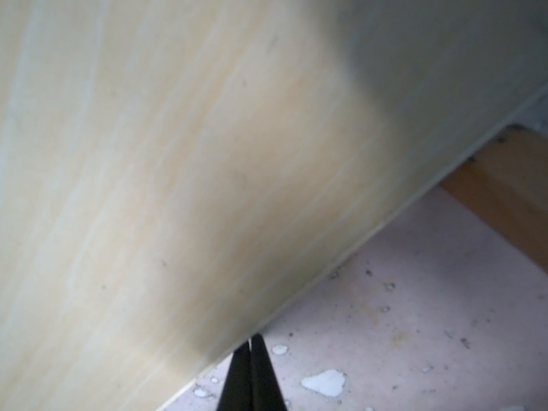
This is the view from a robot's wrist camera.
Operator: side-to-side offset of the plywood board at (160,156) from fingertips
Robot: left 2cm
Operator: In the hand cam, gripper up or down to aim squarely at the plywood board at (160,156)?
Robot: up
